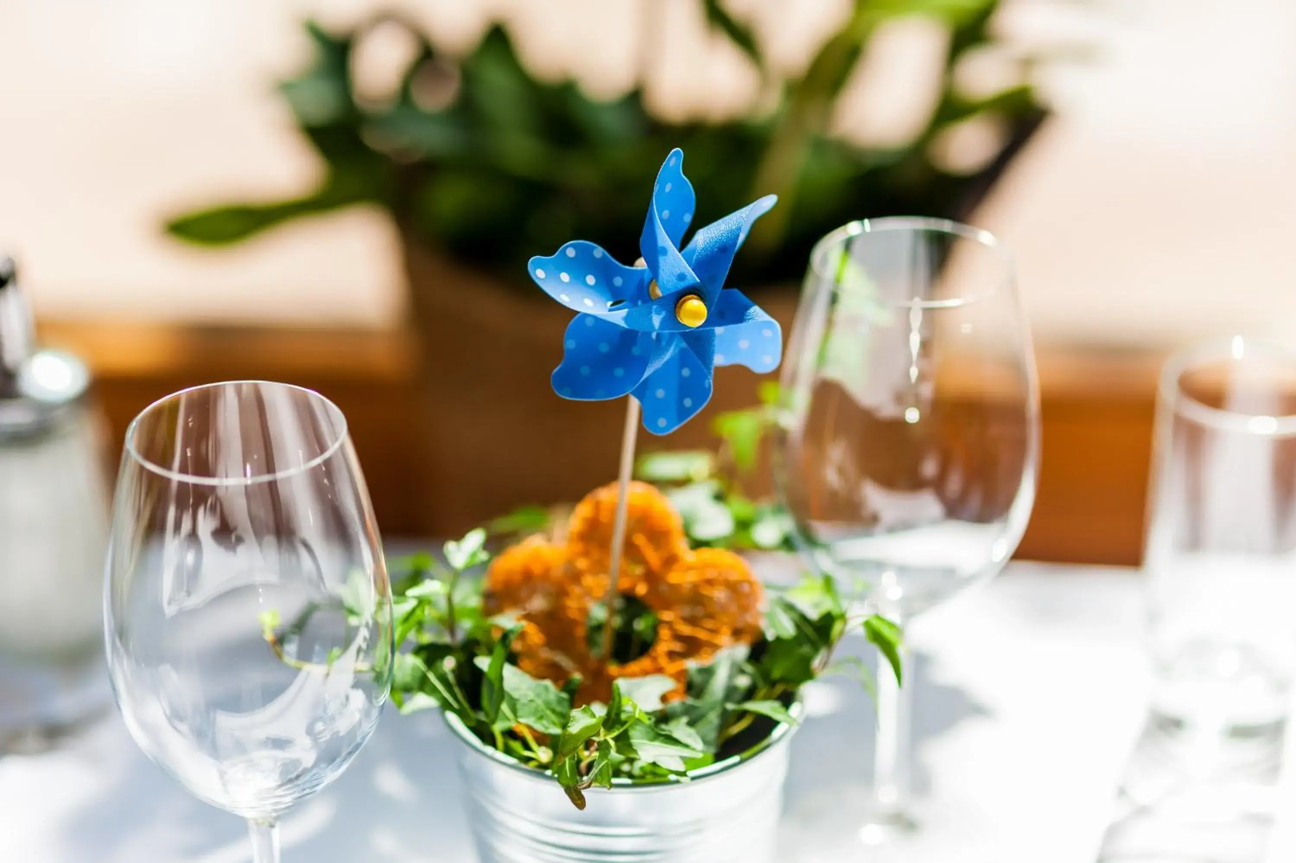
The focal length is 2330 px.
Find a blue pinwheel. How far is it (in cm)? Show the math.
Pixel: (660, 310)
Endpoints: (598, 398), (766, 196)
Span in pixels = sqrt((766 - 598)^2 + (398 - 196)^2) = 263 px
Real span: about 7.8 cm
Depth = focal length * real span / span in pixels = 2330 * 7.8 / 263 = 69.1 cm
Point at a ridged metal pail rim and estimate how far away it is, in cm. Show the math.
Pixel: (631, 783)
Endpoints: (468, 746), (795, 728)
Span in pixels = sqrt((795 - 468)^2 + (746 - 728)^2) = 327 px
Real span: about 10.1 cm
Depth = focal length * real span / span in pixels = 2330 * 10.1 / 327 = 72.0 cm
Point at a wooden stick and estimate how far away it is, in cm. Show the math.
Pixel: (618, 523)
Endpoints: (605, 663), (631, 396)
Span in pixels = sqrt((631 - 605)^2 + (663 - 396)^2) = 268 px
Real span: about 8.4 cm
Depth = focal length * real span / span in pixels = 2330 * 8.4 / 268 = 73.0 cm
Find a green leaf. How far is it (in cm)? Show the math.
Pixel: (275, 213)
Endpoints: (174, 236), (381, 182)
Span in pixels = sqrt((381 - 174)^2 + (236 - 182)^2) = 214 px
Real span: about 11.4 cm
Depth = focal length * real span / span in pixels = 2330 * 11.4 / 214 = 124.1 cm
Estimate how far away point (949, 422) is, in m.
0.77
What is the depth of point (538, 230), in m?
1.23
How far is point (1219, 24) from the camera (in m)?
1.63
